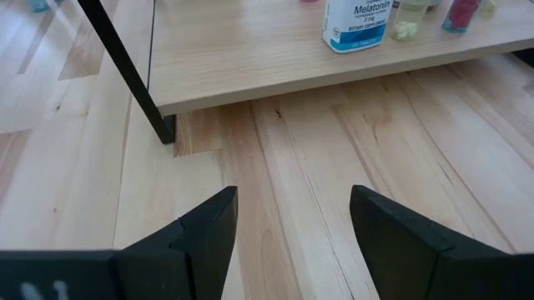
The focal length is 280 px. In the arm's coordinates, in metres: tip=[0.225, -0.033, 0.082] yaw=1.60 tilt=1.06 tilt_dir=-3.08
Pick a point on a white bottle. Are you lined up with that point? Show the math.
White bottle: pixel (356, 17)
Spot straight below the gripper: (297, 270)
Offset right in the image ~ 0.056 m
Offset up in the image ~ 0.164 m
Image right, in the arm's axes = (cos(yaw), sin(yaw)) = (cos(1.60), sin(1.60)) = (-0.029, 1.000)
Image up, in the arm's axes = (-sin(yaw), cos(yaw)) = (-1.000, -0.029)
Move = offset right * image right + offset up * image up = 0.056 * (-0.029, 1.000) + 0.164 * (-1.000, -0.029) = (-0.166, 0.051) m
Goal = tip + move = (0.225, -0.033) + (-0.166, 0.051) = (0.059, 0.018) m
Distance to move = sqrt((-0.166)**2 + 0.051**2) = 0.174 m
Lined up (within 0.02 m)? 0.174 >= 0.02, so no
